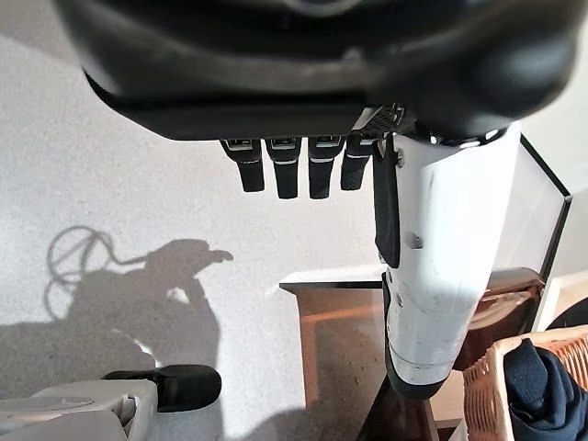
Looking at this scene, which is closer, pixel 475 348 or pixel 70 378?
pixel 70 378

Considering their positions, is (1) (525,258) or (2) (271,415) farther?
(1) (525,258)

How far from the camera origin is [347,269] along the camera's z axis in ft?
2.312

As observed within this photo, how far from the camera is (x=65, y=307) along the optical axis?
1.517 feet

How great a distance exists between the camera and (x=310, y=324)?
1.996ft

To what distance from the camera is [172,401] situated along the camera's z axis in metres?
0.440

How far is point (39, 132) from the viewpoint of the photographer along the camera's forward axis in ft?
1.748

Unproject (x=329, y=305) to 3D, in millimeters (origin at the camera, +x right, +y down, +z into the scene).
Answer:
(58, 193, 640)

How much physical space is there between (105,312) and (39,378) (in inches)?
4.40

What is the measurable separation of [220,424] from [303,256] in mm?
340

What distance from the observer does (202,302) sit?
54.9 centimetres

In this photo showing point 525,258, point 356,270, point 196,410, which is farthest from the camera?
point 525,258

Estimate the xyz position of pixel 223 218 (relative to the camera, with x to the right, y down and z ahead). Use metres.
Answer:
(-0.166, 0.005, 0.627)

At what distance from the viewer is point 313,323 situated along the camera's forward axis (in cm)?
61.2

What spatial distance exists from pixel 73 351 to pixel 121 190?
0.902 feet

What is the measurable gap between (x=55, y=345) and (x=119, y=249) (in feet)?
0.539

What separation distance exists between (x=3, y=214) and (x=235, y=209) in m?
0.374

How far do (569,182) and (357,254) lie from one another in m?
1.393

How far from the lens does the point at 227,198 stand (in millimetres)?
647

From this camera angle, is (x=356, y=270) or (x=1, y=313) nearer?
(x=1, y=313)

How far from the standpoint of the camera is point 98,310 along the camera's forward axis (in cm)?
47.9

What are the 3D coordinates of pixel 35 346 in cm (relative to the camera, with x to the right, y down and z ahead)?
(-38.9, 19.1, 43.1)

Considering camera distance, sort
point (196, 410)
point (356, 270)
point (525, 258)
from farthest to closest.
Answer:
point (525, 258) → point (356, 270) → point (196, 410)
